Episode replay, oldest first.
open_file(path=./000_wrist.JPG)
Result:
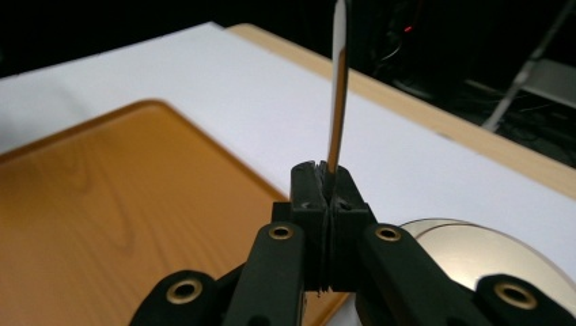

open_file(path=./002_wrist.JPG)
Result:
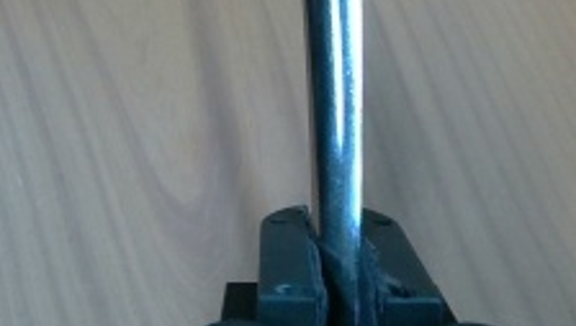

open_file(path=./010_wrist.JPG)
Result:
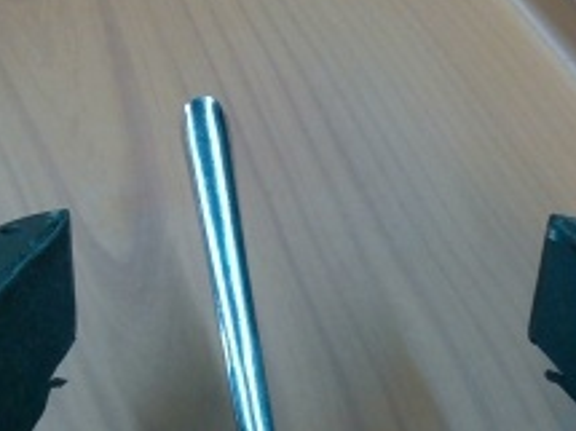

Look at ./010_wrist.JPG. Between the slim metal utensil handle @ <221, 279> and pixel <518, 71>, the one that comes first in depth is the slim metal utensil handle @ <221, 279>.
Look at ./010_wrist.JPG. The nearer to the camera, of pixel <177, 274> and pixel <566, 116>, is pixel <177, 274>.
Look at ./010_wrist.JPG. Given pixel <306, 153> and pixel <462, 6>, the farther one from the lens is pixel <462, 6>.
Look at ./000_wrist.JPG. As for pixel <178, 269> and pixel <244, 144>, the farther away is pixel <244, 144>.
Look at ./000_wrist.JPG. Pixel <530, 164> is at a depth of 406 millimeters.
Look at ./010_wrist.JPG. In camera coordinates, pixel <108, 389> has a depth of 122 millimeters.
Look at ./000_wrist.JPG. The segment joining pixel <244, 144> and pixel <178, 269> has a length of 177 millimeters.
